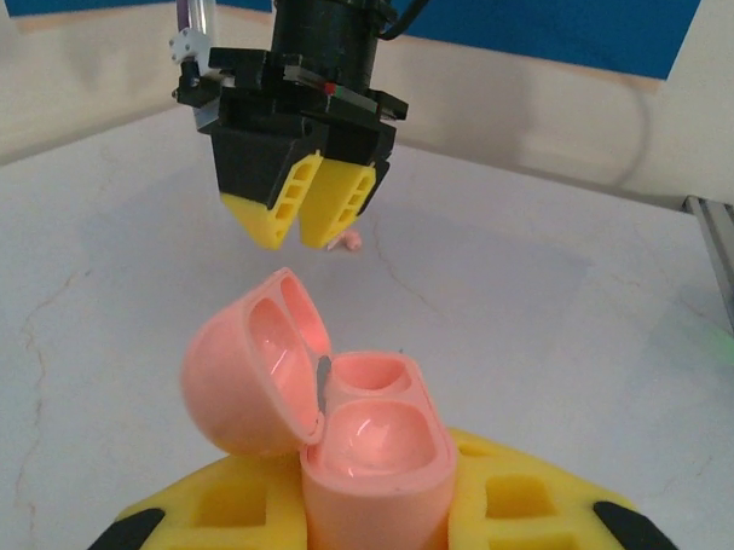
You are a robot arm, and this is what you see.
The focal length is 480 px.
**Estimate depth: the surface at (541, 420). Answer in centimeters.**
28.7

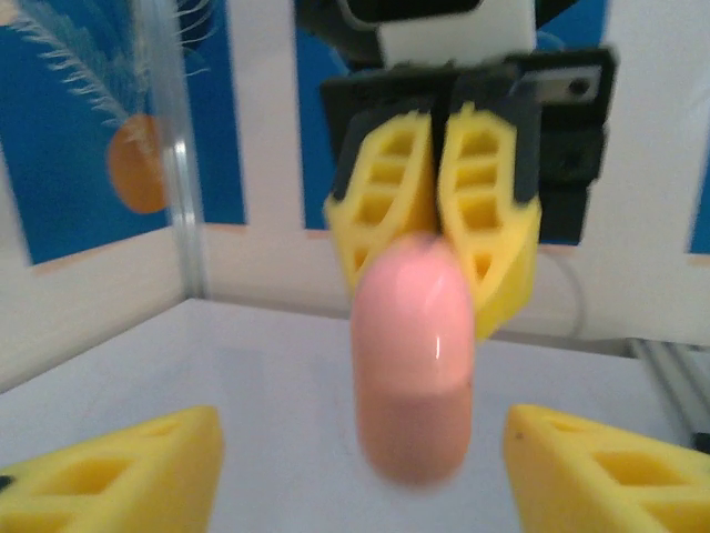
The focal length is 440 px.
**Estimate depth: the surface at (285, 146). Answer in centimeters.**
70.5

